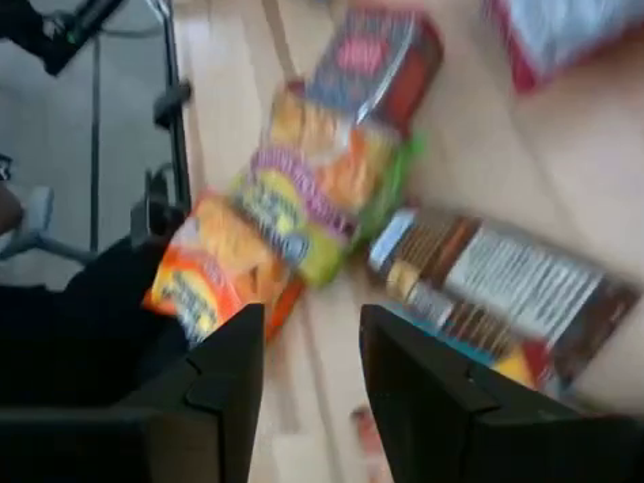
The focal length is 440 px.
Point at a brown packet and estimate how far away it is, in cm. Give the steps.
Position in the image: (530, 292)
Opposite edges: (472, 344), (523, 232)
Size in the image = sqrt((523 - 472)**2 + (344 - 232)**2) = 123 px
Physical size ~ 6.8 cm
Distance = focal length * physical size / size in the image = 440 * 6.8 / 123 = 24.3 cm
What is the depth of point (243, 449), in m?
0.078
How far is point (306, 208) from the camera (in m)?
0.293
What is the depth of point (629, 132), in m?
0.225
